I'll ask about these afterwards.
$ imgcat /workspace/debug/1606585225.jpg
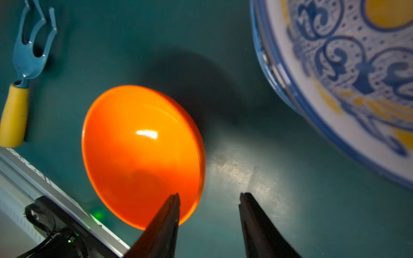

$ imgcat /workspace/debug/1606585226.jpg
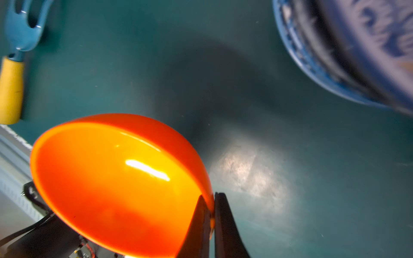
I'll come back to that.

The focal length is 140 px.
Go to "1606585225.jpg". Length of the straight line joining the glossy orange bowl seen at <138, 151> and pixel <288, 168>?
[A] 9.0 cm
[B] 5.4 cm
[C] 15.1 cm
C
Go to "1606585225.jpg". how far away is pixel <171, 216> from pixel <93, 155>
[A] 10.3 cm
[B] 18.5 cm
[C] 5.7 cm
A
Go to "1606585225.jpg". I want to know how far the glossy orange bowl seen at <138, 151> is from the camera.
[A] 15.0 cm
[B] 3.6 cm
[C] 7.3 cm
A
